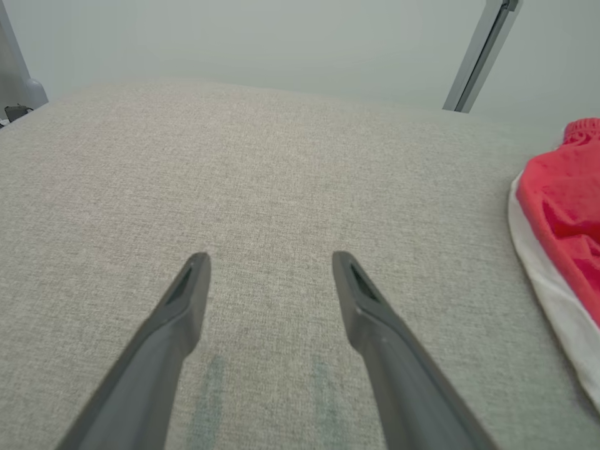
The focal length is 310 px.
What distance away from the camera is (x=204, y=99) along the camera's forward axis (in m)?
0.347

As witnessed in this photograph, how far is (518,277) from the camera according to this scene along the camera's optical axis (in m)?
0.188

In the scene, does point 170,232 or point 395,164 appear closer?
point 170,232

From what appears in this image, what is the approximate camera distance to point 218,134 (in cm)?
27.5

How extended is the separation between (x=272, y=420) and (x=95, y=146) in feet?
0.830

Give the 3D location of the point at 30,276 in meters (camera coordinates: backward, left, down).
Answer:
(-0.151, 0.146, 0.028)

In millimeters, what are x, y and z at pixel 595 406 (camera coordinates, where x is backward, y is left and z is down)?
(-138, -137, 84)

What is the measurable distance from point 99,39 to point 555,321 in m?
0.860

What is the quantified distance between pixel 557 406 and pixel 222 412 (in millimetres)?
152

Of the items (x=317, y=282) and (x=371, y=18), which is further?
(x=371, y=18)

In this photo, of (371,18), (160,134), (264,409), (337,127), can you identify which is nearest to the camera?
(264,409)

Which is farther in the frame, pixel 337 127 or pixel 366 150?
pixel 337 127

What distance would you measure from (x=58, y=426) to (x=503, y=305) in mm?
221

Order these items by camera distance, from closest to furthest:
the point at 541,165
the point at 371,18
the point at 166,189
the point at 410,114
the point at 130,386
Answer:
the point at 130,386 < the point at 166,189 < the point at 541,165 < the point at 410,114 < the point at 371,18

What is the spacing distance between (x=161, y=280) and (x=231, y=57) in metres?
0.627

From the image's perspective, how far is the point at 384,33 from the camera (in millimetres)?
614

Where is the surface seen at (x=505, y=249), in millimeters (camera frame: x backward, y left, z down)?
(-203, -132, 16)

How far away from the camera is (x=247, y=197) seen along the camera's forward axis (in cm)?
21.1

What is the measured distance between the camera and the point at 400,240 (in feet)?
0.647

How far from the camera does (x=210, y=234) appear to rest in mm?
184

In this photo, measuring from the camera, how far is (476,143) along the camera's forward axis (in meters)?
0.322

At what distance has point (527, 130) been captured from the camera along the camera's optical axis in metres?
0.382

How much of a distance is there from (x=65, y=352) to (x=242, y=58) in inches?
26.12
